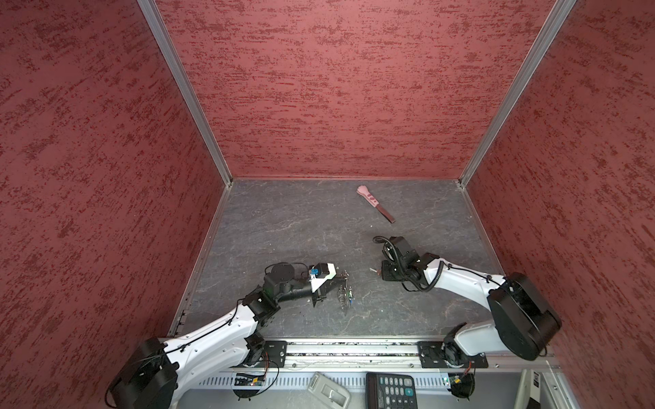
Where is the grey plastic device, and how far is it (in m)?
(333, 394), 0.681 m
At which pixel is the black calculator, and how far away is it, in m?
(383, 391), 0.676 m
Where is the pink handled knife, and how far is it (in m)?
(362, 190), 1.155 m
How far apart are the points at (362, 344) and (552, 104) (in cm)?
96.5
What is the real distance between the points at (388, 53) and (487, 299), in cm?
77.4
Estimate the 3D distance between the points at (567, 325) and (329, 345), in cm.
70.0
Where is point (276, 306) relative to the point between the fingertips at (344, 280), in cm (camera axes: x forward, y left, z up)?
-10.0, 17.6, -3.5
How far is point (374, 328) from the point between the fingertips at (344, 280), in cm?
22.2
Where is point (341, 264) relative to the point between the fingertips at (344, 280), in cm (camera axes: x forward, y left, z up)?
22.4, 0.3, -0.9
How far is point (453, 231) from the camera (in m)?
1.053
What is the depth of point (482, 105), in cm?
97.3
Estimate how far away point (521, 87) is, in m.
0.892
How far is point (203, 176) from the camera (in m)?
1.055
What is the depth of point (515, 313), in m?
0.438
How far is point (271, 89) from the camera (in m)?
0.917
